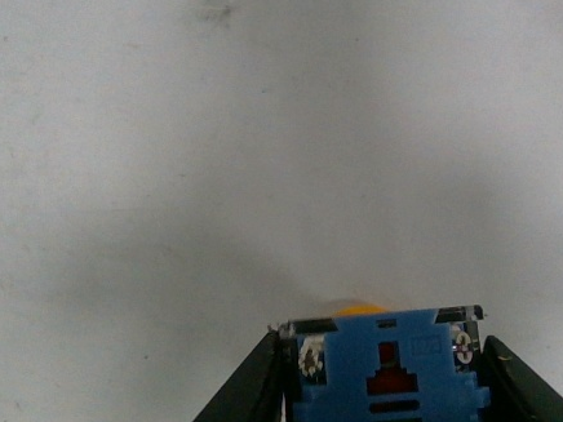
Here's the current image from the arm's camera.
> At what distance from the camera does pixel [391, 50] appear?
about 17.9 centimeters
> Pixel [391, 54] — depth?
about 17.8 centimeters
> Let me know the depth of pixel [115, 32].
about 18.7 centimeters
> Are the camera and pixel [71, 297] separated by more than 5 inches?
yes
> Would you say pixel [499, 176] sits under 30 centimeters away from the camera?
yes
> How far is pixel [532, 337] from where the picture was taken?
about 15.5 centimeters
